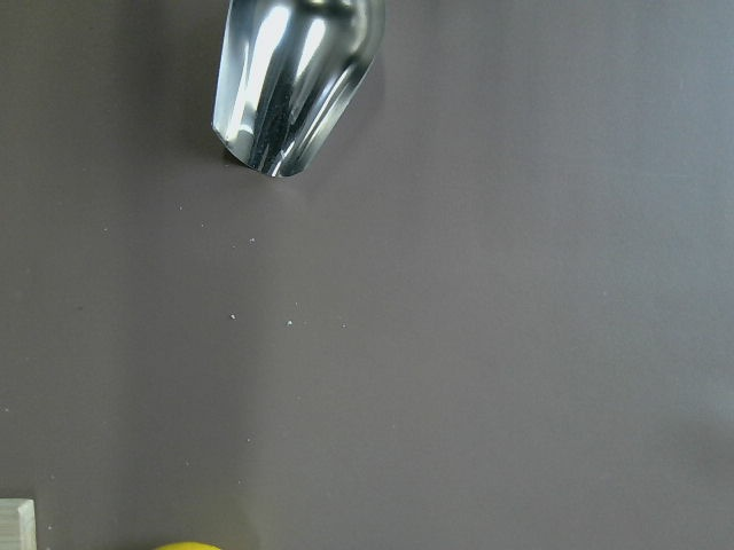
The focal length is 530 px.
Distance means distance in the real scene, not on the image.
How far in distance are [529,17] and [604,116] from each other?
0.086 m

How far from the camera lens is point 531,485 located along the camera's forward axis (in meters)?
0.374

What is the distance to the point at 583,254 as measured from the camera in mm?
370

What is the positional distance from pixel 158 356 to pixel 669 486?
0.371 metres

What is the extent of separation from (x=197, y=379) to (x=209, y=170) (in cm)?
14.6

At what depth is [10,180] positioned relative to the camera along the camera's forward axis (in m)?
0.366

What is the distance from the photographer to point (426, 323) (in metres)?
0.370

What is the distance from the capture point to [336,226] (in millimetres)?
369

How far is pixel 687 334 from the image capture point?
372mm

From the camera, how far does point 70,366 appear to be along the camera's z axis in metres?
0.370

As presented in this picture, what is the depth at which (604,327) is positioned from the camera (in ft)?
1.218

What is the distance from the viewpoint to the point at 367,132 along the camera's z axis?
0.367 m

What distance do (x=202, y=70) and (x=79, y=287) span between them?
17.3cm

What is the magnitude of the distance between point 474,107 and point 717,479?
12.41 inches

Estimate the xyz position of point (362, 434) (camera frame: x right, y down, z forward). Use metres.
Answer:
(-0.004, 0.114, 0.372)

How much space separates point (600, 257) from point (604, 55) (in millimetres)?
140

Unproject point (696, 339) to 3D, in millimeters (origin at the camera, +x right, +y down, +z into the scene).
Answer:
(231, 47, 372)

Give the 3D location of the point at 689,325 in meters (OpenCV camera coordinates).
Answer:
(0.225, 0.037, 0.371)
